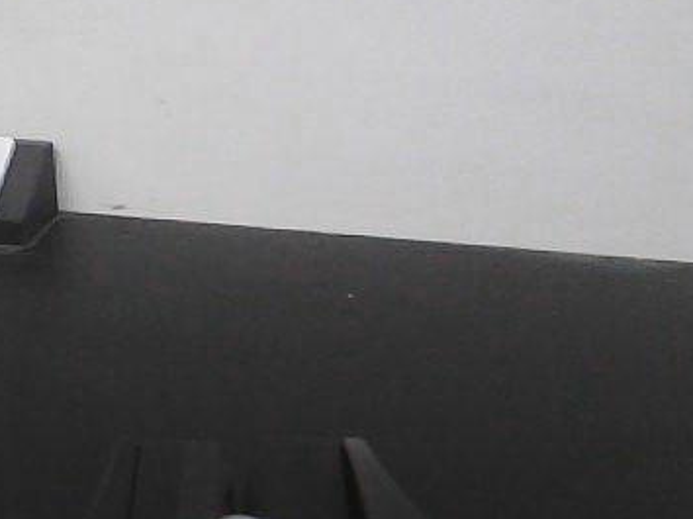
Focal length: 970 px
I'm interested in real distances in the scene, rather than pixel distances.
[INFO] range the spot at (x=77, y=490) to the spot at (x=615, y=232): 20.7 in
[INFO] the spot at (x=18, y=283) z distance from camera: 28.6 in
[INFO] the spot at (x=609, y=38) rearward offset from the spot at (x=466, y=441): 8.1 in
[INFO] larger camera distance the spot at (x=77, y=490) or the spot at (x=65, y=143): the spot at (x=65, y=143)
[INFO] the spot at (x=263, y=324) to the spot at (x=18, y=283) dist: 7.7 in
